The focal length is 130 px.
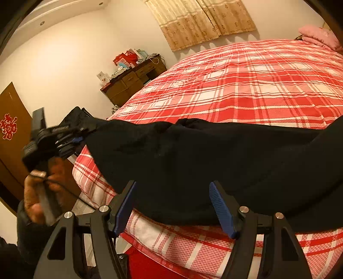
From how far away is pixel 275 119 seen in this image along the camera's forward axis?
154mm

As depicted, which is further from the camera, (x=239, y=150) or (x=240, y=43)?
(x=240, y=43)

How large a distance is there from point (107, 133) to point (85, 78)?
2139 mm

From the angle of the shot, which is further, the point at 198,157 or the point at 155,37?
the point at 155,37

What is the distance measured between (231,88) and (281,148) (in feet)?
0.69

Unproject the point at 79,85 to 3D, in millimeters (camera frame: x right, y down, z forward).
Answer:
(-1461, -970, 1512)

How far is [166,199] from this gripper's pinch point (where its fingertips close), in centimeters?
3.8

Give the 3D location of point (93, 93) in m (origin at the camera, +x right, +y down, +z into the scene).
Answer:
(-1.279, -0.870, 1.726)

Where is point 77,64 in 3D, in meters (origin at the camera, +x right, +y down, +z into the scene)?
(-1.560, -1.355, 1.380)

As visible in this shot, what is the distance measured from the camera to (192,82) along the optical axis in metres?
0.42

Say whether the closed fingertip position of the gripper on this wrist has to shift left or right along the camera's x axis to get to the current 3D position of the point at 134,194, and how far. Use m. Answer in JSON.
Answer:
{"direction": "left", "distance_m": 0.034}

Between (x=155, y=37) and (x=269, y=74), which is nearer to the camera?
(x=269, y=74)

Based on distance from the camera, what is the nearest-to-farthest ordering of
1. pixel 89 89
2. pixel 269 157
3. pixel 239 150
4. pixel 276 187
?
pixel 276 187 < pixel 269 157 < pixel 239 150 < pixel 89 89

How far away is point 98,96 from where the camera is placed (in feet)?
5.90

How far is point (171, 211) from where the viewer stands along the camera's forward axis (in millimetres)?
142

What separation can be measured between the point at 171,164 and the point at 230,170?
3.11 inches

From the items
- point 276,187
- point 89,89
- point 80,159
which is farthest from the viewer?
point 89,89

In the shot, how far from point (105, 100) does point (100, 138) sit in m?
2.08

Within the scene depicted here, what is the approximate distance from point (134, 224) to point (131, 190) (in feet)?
0.37

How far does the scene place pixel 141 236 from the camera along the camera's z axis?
154 mm

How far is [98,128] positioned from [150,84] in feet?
1.51

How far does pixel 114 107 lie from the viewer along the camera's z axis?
6.465 ft

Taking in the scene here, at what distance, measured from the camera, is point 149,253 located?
159 millimetres

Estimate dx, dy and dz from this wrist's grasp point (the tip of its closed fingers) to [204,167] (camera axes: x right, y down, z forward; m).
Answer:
(0.038, -0.012, 0.029)

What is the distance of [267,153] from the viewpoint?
0.13 metres

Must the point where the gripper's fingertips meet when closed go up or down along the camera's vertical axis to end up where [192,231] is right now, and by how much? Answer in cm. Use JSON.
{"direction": "down", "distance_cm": 6.1}

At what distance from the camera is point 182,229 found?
138 millimetres
